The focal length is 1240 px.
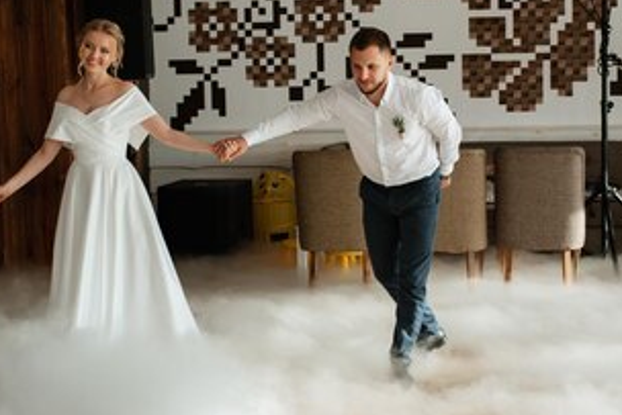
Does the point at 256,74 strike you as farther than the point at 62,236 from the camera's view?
Yes

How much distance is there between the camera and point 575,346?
198 inches

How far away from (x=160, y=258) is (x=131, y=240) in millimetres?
124

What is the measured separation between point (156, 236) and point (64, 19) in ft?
9.00

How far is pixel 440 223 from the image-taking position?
20.6 feet

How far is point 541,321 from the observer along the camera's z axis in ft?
18.3

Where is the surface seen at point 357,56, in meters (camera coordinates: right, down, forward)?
(0.17, -0.55, 4.46)

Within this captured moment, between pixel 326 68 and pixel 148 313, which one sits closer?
pixel 148 313

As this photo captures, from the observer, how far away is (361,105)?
4.57 metres

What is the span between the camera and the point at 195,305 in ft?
20.4

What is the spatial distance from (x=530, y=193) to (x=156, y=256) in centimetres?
243

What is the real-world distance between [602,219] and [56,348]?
3.48 metres

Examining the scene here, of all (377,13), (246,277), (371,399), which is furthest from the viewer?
(377,13)

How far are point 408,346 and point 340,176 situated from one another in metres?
1.78

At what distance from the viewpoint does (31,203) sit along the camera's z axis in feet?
23.5

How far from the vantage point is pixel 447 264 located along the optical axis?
7.23 meters

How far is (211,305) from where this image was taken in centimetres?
619

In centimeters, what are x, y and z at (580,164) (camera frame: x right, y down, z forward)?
(138, -22, 630)

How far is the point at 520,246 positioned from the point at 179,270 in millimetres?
2106

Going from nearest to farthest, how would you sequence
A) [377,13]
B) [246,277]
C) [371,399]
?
[371,399], [246,277], [377,13]

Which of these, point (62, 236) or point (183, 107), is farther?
point (183, 107)

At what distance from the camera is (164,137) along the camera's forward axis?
15.5ft

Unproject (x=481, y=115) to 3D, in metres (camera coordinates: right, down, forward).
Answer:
(1.16, -0.62, 8.34)
